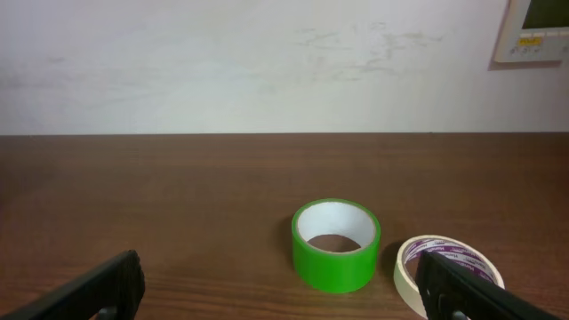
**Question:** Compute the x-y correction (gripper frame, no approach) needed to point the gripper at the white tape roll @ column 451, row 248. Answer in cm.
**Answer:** 17.8 to the right; 14.1 down

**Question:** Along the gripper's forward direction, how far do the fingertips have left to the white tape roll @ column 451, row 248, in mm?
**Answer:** 166

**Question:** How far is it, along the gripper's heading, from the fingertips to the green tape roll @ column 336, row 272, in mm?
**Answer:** 130

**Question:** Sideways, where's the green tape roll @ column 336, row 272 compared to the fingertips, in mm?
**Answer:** 50 to the right

